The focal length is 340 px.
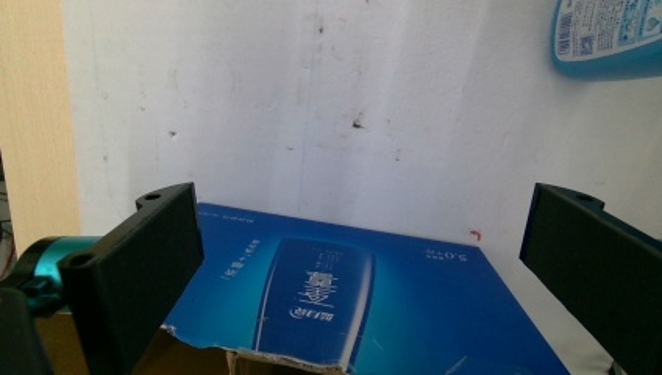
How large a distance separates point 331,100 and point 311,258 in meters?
0.124

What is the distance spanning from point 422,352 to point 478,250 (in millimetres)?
149

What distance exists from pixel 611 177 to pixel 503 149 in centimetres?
8.7

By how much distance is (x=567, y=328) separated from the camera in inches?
11.72

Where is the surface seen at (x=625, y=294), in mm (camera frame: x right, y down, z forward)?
(60, 22, 69)

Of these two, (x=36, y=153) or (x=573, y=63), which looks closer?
(x=573, y=63)

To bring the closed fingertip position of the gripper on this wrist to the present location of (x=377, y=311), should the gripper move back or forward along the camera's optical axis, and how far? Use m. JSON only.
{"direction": "forward", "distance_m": 0.062}

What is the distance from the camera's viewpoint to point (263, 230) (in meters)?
0.255

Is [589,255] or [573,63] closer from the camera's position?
[589,255]

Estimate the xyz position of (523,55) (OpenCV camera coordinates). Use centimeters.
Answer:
(14.1, -9.7, 24.6)

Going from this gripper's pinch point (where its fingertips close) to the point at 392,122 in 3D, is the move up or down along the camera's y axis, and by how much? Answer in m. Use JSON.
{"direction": "up", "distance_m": 0.059}

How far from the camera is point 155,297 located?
0.076 meters

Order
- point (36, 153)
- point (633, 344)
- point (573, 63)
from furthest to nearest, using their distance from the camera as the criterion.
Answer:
point (36, 153)
point (573, 63)
point (633, 344)

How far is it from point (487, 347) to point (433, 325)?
0.086 ft

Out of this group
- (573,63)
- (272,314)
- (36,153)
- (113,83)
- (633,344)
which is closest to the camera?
(633,344)

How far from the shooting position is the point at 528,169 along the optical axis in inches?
10.49

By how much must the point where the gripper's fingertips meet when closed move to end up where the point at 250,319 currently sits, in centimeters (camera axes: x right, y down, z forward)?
(-4.6, 5.3, 4.1)

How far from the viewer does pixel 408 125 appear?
0.266 meters

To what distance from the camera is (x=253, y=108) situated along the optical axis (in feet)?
0.898

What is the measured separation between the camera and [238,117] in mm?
277

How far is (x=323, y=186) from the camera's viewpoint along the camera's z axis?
11.20 inches

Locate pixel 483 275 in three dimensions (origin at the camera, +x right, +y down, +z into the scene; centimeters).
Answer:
(10.5, 6.1, 23.3)

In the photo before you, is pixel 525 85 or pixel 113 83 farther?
pixel 113 83

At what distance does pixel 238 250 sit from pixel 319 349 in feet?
0.316

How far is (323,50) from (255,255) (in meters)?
0.159

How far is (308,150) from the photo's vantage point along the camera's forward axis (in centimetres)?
27.8

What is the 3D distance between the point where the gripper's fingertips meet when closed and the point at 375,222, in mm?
178
